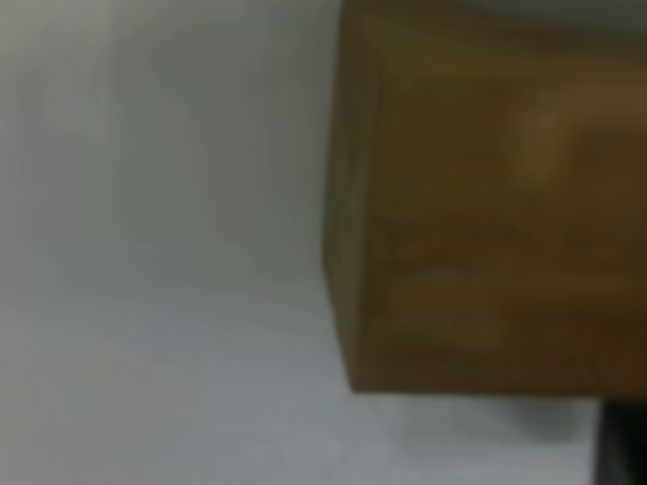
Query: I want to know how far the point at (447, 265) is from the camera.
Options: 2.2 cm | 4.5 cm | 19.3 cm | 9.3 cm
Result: 9.3 cm
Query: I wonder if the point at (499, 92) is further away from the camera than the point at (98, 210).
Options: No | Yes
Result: No
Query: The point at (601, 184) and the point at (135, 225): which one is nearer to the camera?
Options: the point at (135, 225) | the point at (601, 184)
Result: the point at (601, 184)
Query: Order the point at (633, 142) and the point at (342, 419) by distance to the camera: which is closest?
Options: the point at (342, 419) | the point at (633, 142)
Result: the point at (633, 142)
